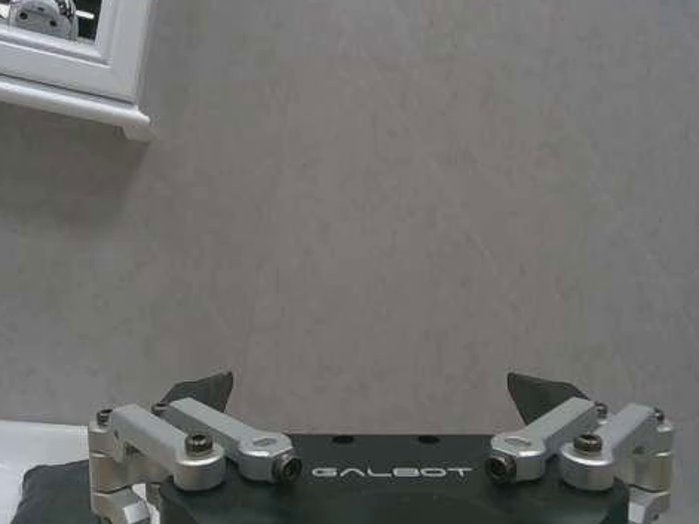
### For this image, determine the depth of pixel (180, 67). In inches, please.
26.7 in.

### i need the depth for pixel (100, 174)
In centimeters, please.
67.2 cm.

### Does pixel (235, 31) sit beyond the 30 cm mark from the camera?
Yes.

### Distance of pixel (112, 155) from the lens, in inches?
26.5 in.

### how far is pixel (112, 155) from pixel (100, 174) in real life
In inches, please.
1.0 in.

